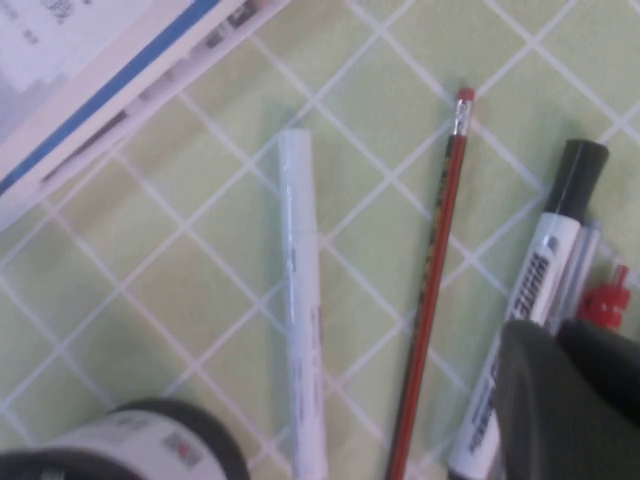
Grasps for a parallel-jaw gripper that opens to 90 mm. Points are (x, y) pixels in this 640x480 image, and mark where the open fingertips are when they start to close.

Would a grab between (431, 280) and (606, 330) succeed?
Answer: No

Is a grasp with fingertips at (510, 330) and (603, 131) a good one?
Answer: Yes

